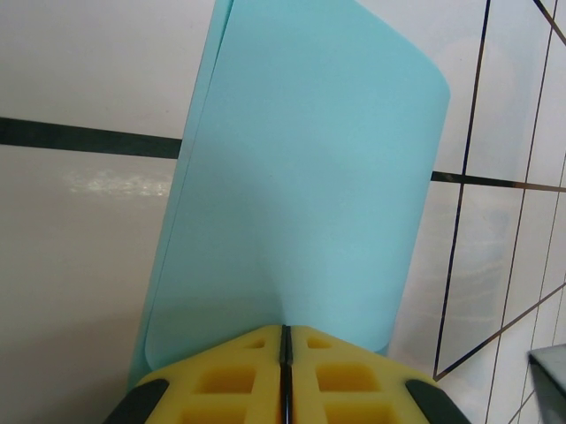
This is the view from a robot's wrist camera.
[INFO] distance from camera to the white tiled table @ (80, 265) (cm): 6.1
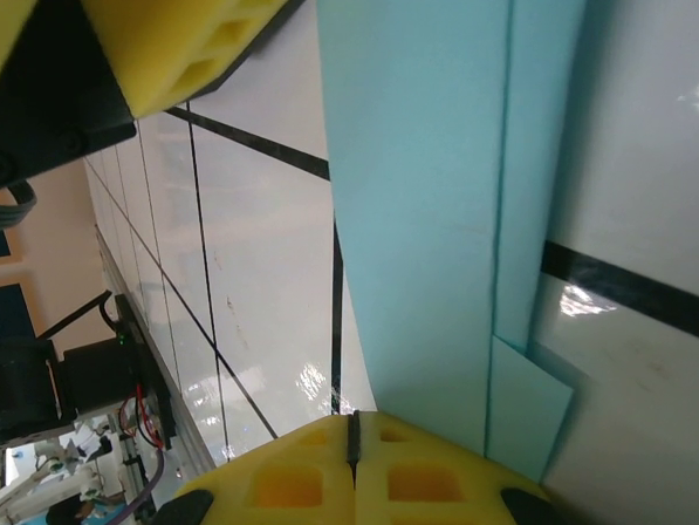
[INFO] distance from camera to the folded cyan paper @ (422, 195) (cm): 6.6
